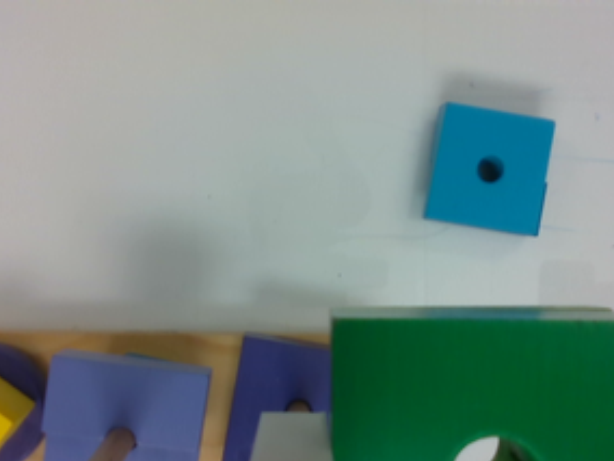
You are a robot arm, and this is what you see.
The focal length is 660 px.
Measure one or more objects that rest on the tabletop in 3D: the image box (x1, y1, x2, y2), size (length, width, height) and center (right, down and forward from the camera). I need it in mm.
- blue block: [426, 104, 556, 236], [70, 70, 26], [110, -36, 412] mm

